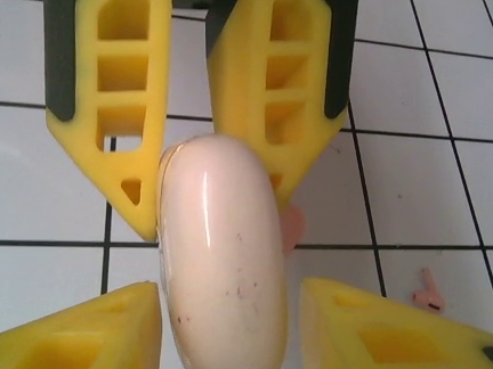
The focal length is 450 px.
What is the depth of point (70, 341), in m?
0.071
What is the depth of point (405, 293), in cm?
33.5
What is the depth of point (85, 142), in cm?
9.7
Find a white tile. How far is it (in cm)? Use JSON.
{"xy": [420, 207], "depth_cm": 37.0}
